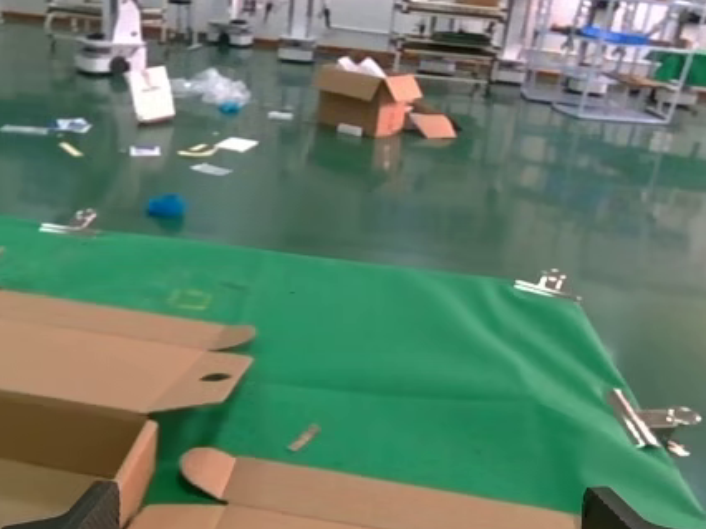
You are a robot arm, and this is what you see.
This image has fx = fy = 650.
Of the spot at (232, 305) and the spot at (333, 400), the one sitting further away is the spot at (232, 305).
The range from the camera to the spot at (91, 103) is 4.40 m.
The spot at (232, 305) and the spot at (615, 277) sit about 2.48 m from each other.
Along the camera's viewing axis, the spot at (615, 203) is 3.79 m out.
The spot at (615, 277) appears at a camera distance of 2.84 m.
